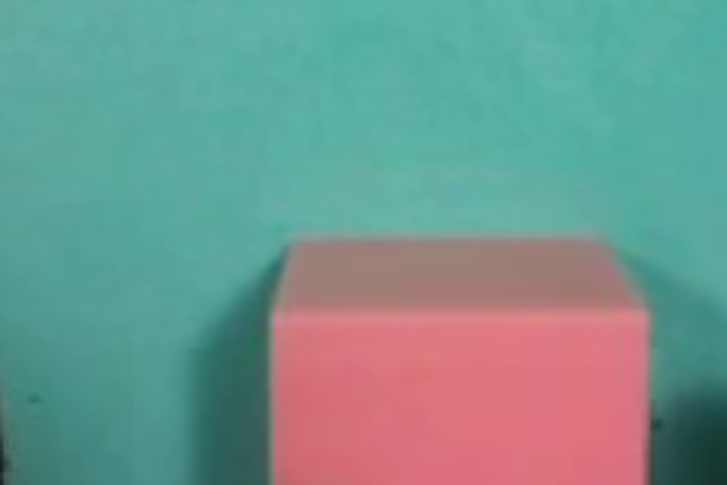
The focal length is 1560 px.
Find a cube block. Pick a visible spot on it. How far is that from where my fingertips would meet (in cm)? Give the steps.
Where the fingertips would meet: pixel (444, 363), depth ≈ 12.1 cm
Cube block: pixel (454, 451), depth ≈ 14.1 cm
Ahead = object depth − fingertip depth = 14.1 − 12.1 = 2.0 cm
Right of the fingertips ≈ 0.1 cm
Down from the fingertips ≈ 1.2 cm
Total distance = √(ahead² + right² + down²) = √(2.0² + 0.1² + 1.2²) = 2.3 cm
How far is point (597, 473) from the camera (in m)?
0.141
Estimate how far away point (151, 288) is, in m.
0.173
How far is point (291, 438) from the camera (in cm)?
14.1
